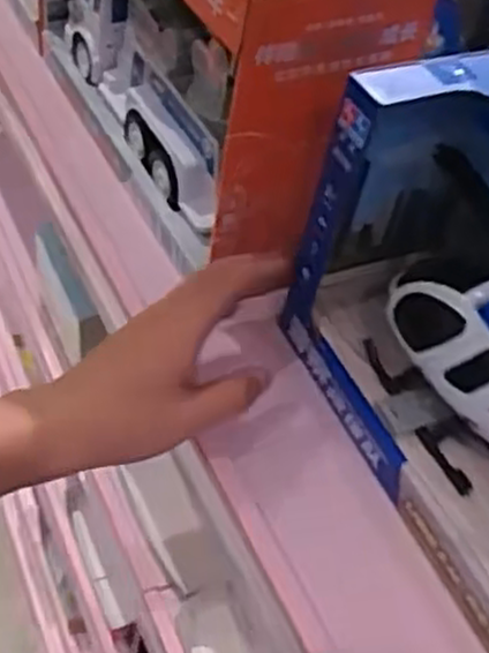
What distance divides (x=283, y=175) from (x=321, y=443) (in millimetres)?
165

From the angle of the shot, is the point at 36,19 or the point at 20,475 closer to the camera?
the point at 20,475

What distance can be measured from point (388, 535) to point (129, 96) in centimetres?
36.3

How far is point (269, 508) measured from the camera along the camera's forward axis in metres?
0.522

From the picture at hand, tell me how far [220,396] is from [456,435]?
132mm

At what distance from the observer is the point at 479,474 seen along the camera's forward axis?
49.1 centimetres

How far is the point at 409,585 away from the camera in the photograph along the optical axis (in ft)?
1.757

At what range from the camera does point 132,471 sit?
79.4 centimetres

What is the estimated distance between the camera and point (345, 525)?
1.784 ft

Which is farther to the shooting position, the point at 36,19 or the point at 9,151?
the point at 9,151

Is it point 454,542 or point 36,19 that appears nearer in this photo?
point 454,542

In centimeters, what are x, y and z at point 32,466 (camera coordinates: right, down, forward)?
(-11.3, 7.4, 46.6)

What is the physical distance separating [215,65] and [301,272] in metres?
0.154

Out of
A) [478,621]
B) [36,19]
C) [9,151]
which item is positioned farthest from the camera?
[9,151]

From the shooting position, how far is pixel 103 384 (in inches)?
18.50

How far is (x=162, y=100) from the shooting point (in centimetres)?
62.4

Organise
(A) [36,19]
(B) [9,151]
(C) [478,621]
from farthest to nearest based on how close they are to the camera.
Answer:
(B) [9,151] > (A) [36,19] > (C) [478,621]

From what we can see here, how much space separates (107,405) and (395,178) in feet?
0.720

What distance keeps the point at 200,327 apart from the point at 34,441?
107 millimetres

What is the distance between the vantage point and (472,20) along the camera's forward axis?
0.571m

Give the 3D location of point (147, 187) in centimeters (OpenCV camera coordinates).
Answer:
(-7.2, -10.2, 63.8)

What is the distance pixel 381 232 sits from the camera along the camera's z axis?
0.557 m

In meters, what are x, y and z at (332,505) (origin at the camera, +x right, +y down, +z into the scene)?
(0.053, 0.109, 0.544)
